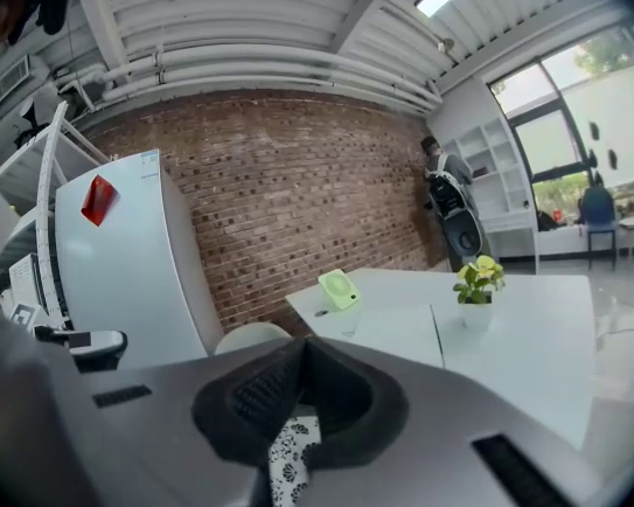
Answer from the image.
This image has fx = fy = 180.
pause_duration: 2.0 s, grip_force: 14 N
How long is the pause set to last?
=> 2.0 seconds
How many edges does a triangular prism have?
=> Nine edges
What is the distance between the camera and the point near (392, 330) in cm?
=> Close to 43.7 centimeters.
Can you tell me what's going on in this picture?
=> A gripper points into a bright room with a white table holding a potted plant and a green object, a white fridge-like cabinet on the left, and a person standing near shelves at the back.
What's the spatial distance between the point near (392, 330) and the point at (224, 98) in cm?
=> It's about 191.8 centimeters.
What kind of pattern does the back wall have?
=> It has rows of reddish-brown bricks with lighter mortar lines between them.
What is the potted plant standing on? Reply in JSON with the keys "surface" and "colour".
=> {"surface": "table", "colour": "white"}
